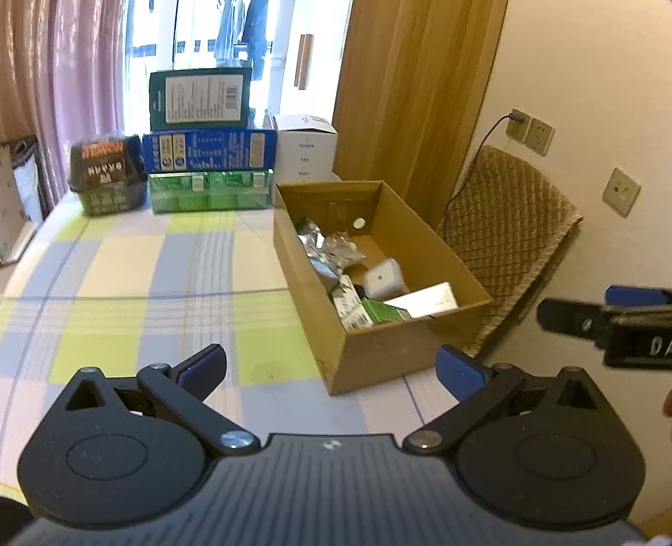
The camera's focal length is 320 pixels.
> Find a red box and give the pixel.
I'd need a view that shows the red box, and this one doesn't.
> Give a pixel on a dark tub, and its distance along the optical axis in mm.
(108, 173), 528 mm
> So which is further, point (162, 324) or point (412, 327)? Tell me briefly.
Point (162, 324) is further.
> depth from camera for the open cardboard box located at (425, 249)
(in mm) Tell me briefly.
Roughly 511 mm.
